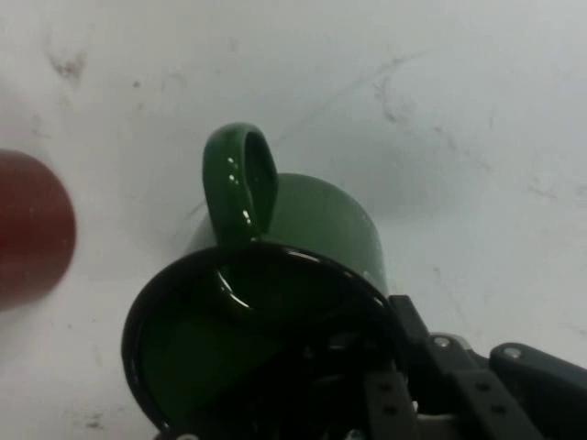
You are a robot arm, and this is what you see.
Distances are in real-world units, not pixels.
A straight line from the spot at (98, 422) to the spot at (324, 169) would be 18.9 centimeters long.
The image puts the spot at (35, 43) at a depth of 30.6 centimeters.
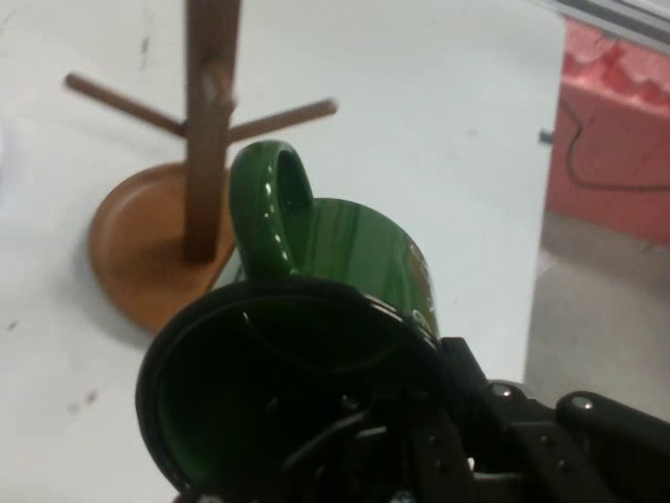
A straight line from the spot at (216, 59) to the spot at (25, 187) would be 25.0 centimeters long.
The image puts the spot at (257, 87) at a depth of 56.6 centimeters.
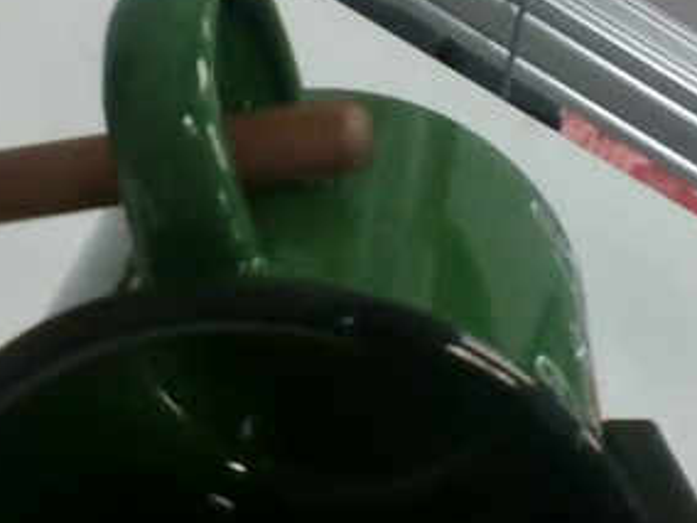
A straight line from the spot at (671, 185) to the spot at (656, 263) would be 41.8 centimeters long.
The image puts the spot at (656, 96) at a depth of 86.7 centimeters.
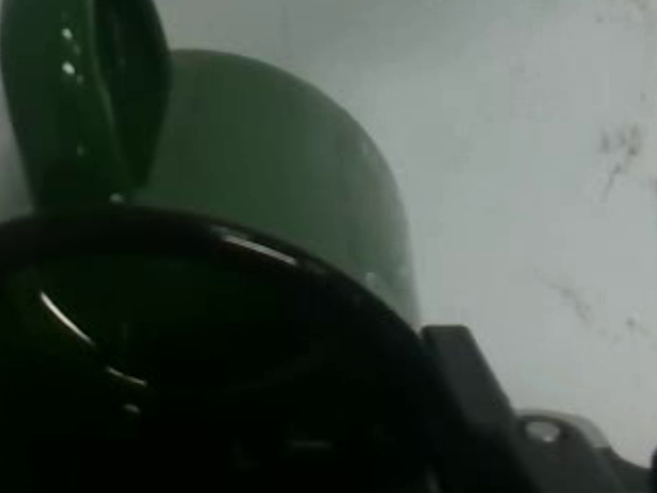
A straight line from the spot at (641, 313) to the spot at (564, 11) would be 7.0 centimeters long.
The image puts the spot at (506, 325) at a depth of 29.3 centimeters.
